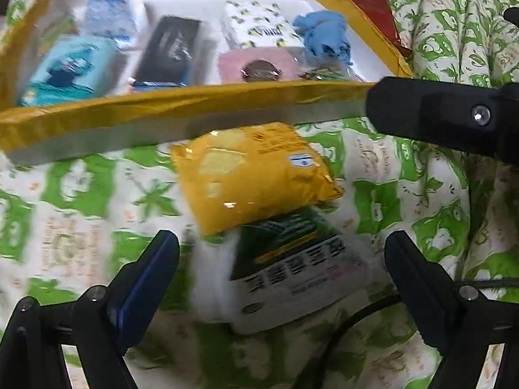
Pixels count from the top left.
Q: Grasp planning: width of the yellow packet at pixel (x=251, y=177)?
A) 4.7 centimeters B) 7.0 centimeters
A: B
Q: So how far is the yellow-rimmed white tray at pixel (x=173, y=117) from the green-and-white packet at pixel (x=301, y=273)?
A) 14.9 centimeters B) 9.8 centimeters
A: B
